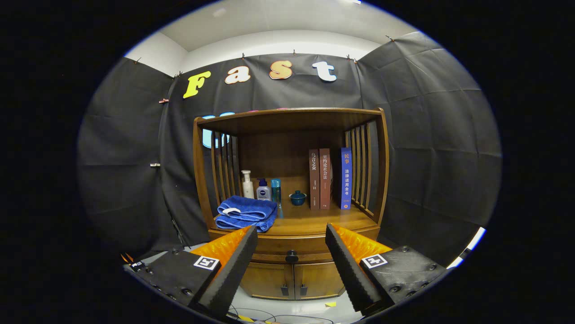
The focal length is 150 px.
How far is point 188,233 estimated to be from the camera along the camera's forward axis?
1.051m

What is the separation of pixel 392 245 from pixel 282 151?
1066 mm

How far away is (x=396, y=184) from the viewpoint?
2.618 ft

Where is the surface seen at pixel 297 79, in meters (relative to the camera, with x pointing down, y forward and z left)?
(-0.864, 1.043, -0.055)

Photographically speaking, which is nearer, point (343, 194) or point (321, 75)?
point (343, 194)

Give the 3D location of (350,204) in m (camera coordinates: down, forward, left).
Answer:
(0.163, 0.526, -0.232)

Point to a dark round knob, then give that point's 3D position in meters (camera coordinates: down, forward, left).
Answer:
[292,257], at (0.276, 0.329, -0.005)

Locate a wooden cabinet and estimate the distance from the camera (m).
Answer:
(292, 180), 0.718 m

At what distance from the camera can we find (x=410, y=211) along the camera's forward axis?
65.6cm

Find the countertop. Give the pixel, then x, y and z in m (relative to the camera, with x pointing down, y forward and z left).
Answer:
[314, 218], at (0.198, 0.475, -0.083)

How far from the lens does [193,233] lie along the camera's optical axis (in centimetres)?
106.7

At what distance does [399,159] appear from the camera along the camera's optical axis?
78.1cm

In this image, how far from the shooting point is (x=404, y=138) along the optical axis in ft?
2.395

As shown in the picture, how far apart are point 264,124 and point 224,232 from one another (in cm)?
42.7

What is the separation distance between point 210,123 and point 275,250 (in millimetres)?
476

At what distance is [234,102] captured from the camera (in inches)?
40.91

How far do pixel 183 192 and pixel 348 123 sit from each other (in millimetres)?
1367

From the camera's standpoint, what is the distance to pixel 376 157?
86.3 centimetres

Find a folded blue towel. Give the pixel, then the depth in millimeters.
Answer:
[247,212], 425 millimeters

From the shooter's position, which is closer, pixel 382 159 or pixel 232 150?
pixel 382 159

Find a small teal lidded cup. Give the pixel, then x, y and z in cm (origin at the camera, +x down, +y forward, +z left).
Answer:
[297,197], at (14.1, 60.0, -2.9)
